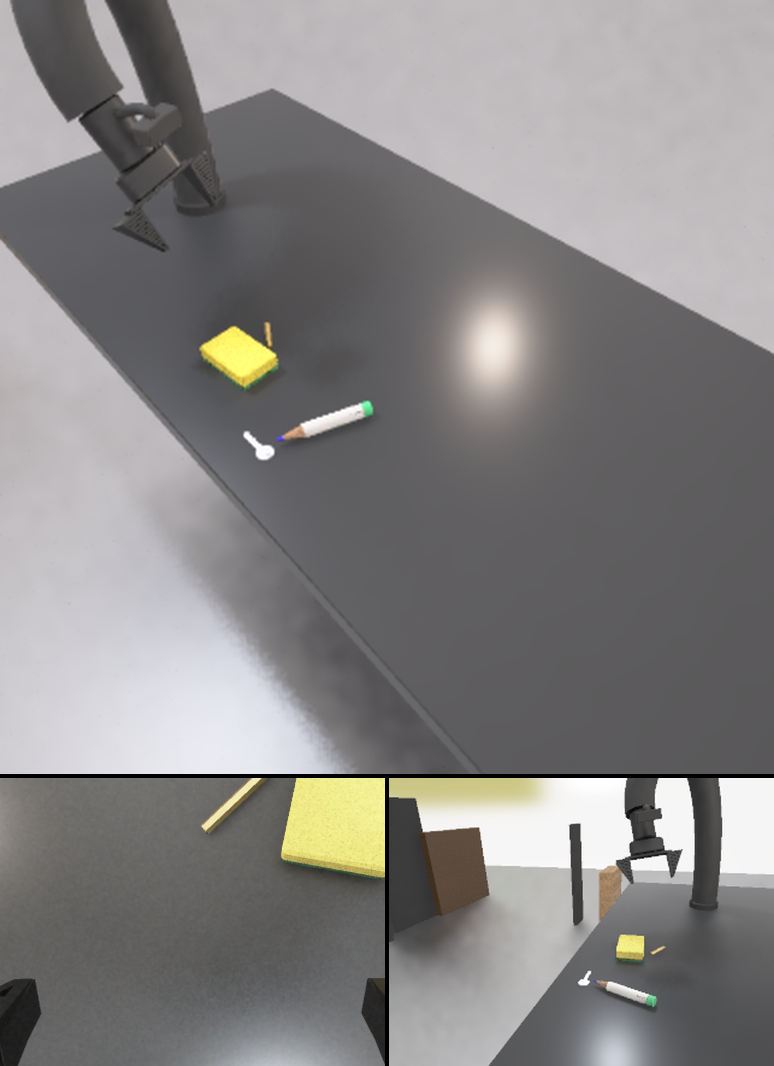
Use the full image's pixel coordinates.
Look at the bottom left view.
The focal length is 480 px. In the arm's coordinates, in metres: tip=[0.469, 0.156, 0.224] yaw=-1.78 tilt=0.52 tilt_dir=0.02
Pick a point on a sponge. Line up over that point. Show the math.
Sponge: at (355, 785)
Spot straight below the gripper: (233, 976)
Gap right in the image ≈ 0.065 m
Gap up in the image ≈ 0.101 m
Image right, in the arm's axes = (cos(yaw), sin(yaw)) = (cos(-1.78), sin(-1.78)) = (-0.208, -0.978)
Image up, in the arm's axes = (-sin(yaw), cos(yaw)) = (0.978, -0.208)
Move = gap right × image right + gap up × image up = 0.065 × (-0.208, -0.978) + 0.101 × (0.978, -0.208) = (0.085, -0.085) m
Goal = tip + move = (0.469, 0.156) + (0.085, -0.085) = (0.554, 0.071) m
Distance to move = √(0.085² + (-0.085)²) = 0.120 m
Lined up already (within 0.02 m)? 0.120 ≥ 0.02, so no
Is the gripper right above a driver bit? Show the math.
Driver bit: at (235, 799)
Spot straight below the gripper: (233, 976)
Gap right in the image ≈ 0.003 m
Gap up in the image ≈ 0.103 m
Image right, in the arm's axes = (cos(yaw), sin(yaw)) = (cos(-1.78), sin(-1.78)) = (-0.208, -0.978)
Image up, in the arm's axes = (-sin(yaw), cos(yaw)) = (0.978, -0.208)
Move = gap right × image right + gap up × image up = 0.003 × (-0.208, -0.978) + 0.103 × (0.978, -0.208) = (0.100, -0.024) m
Goal = tip + move = (0.469, 0.156) + (0.100, -0.024) = (0.569, 0.132) m
Distance to move = √(0.100² + (-0.024)²) = 0.103 m
Lined up (within 0.02 m)? 0.103 ≥ 0.02, so no
